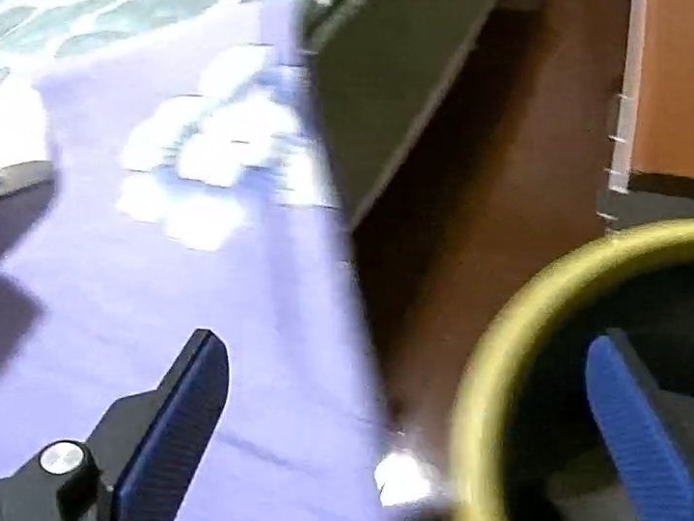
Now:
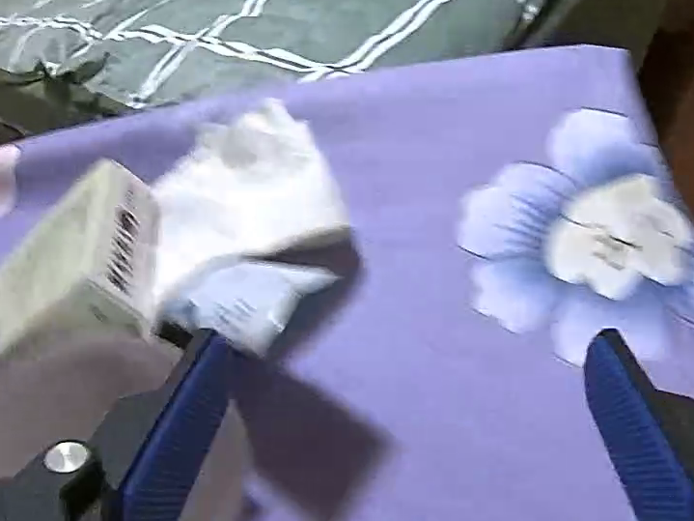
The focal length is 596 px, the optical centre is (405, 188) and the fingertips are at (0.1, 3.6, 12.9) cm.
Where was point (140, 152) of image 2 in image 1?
out of view
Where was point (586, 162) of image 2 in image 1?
[226, 87]
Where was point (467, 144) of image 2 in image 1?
[149, 90]
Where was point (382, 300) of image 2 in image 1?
[65, 214]
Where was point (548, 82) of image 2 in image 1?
[217, 31]
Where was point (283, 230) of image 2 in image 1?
out of view
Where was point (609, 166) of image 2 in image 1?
[243, 86]
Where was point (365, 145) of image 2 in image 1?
[79, 104]
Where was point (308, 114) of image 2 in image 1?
[42, 86]
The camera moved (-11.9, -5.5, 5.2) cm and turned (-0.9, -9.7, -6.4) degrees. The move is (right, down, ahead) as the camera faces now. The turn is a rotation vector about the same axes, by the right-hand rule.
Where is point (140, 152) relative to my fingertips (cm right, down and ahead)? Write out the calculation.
Same point in image 1: out of view, so can't triangulate
Depth ≈ 33.6 cm
Right of the camera ≈ -16.1 cm
Down from the camera ≈ -2.2 cm
From the fingertips = (right, down, depth) - fingertips = (-16.1, -2.2, 33.6) - (0.1, 3.6, 12.9) = (-16.2, -5.8, 20.7) cm
Between the fingers? no
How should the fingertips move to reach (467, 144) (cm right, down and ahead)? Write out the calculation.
Same point in image 1: (149, 90)
Lens distortion: too large to triangulate
Depth ≈ 29.4 cm
Right of the camera = (x - centre x) * depth / focal length = (467 - 405) * 29.4 / 596 = 3.1 cm
Down from the camera = (y - centre y) * depth / focal length = (144 - 188) * 29.4 / 596 = -2.2 cm
From the fingertips = (right, down, depth) - fingertips = (3.1, -2.2, 29.4) - (0.1, 3.6, 12.9) = (3.0, -5.8, 16.5) cm
Between the fingers? no
